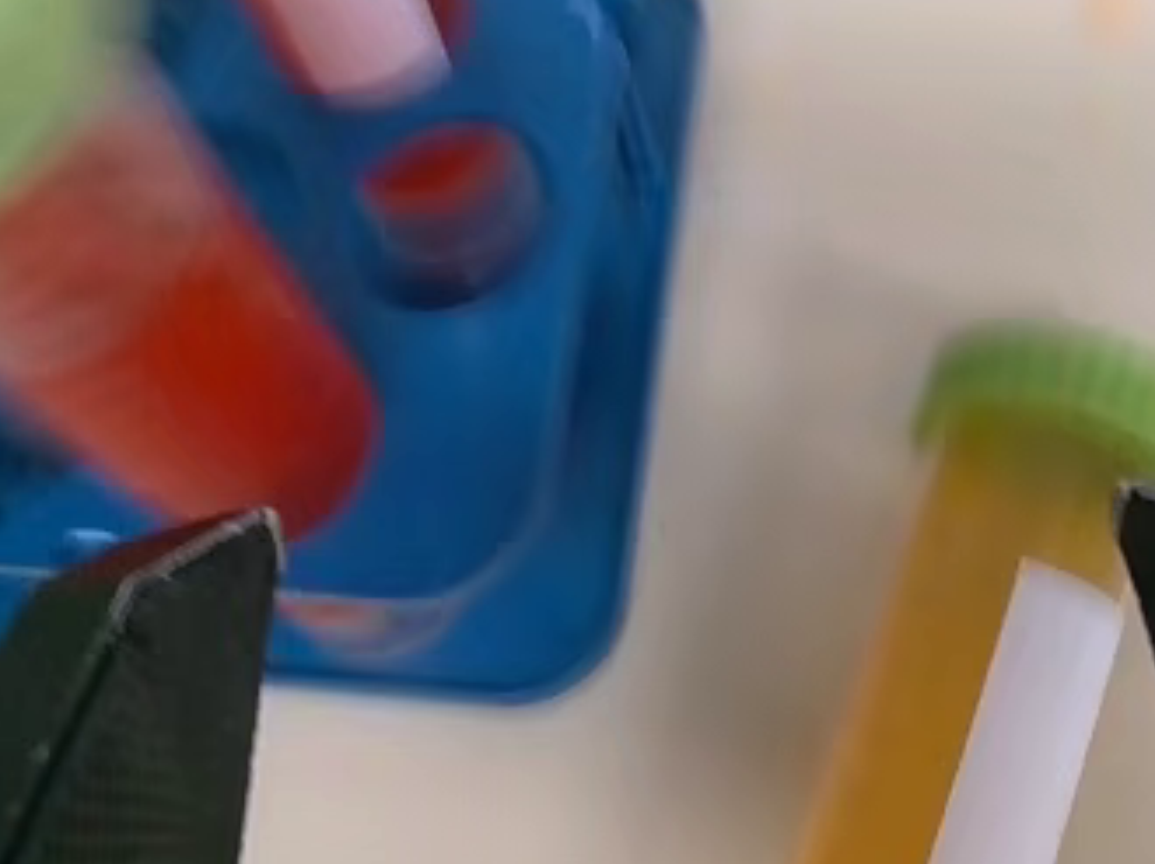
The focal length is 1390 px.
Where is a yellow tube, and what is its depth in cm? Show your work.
Pixel: (1041, 418)
Opposite edges: (851, 704), (1073, 778)
Size in pixels = sqrt((1073 - 851)**2 + (778 - 704)**2) = 234 px
Physical size ~ 2.6 cm
Distance = focal length * physical size / size in pixels = 1390 * 2.6 / 234 = 15.4 cm
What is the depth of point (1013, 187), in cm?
20.7
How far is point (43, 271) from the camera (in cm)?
11.0
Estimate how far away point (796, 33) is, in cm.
22.4
